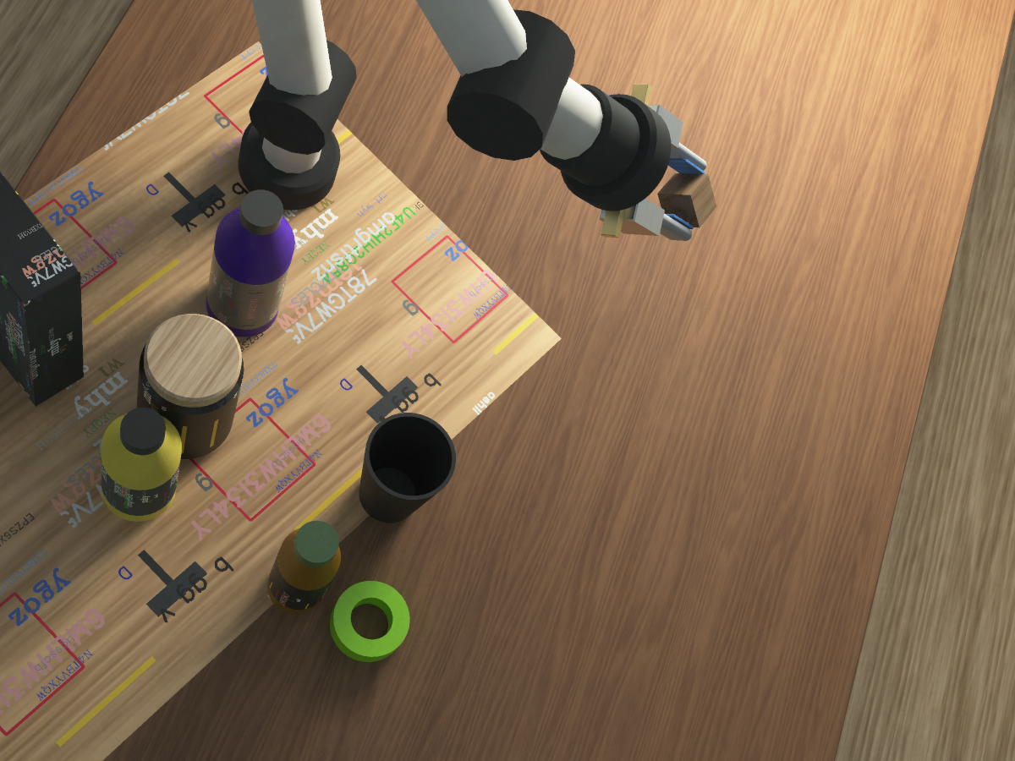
> Taking the jar at (192, 380) as the closer one, how much farther is the surface at (505, 336)? Measure in centimetres. Use a full sentence.
Compared with the jar at (192, 380), the surface at (505, 336) is farther from the lens by 21.3 centimeters.
> Taking the surface at (611, 112) as the closer one, how much farther is the cup at (404, 466)? Measure in centimetres. Use a full sentence.
Compared with the surface at (611, 112), the cup at (404, 466) is farther from the lens by 19.5 centimeters.
> Which is further off, the surface at (618, 89) or the bottle at (139, 464)? Use a full sentence.
Between the surface at (618, 89) and the bottle at (139, 464), the object deeper in the scene is the surface at (618, 89).
